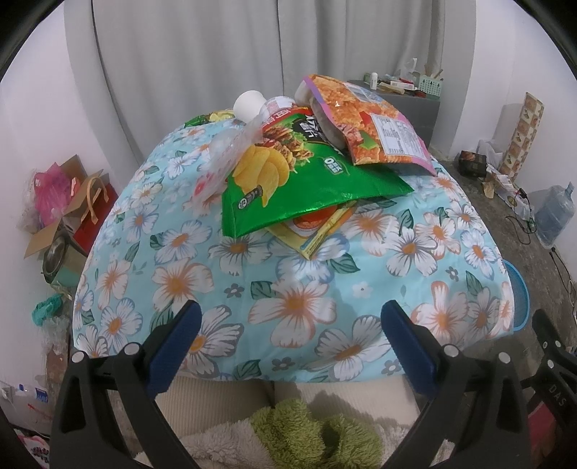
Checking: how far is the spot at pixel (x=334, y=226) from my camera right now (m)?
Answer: Roughly 0.222 m.
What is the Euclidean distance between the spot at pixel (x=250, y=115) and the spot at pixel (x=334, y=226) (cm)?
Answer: That's roughly 28.8 cm.
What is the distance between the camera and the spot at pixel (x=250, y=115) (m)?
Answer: Maybe 0.364 m.
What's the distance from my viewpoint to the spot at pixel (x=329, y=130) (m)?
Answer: I'd estimate 0.221 m.
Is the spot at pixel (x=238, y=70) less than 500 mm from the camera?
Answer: Nope.
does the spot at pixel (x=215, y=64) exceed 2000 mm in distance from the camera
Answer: Nope.
